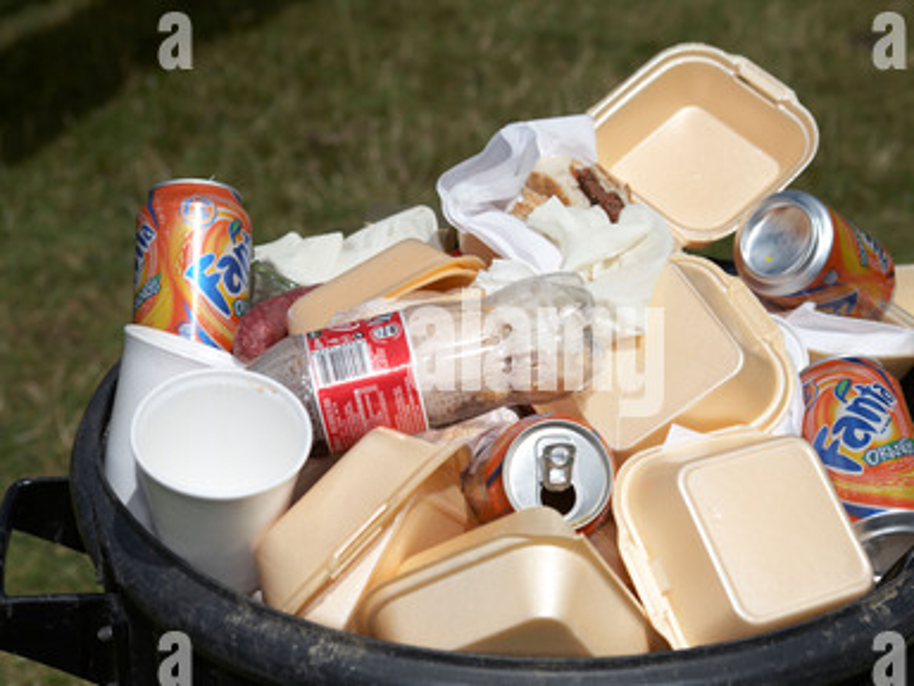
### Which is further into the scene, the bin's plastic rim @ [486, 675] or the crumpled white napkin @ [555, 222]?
The crumpled white napkin.

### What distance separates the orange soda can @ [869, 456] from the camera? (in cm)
91.5 centimetres.

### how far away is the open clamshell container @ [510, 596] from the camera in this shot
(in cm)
80.6 centimetres.

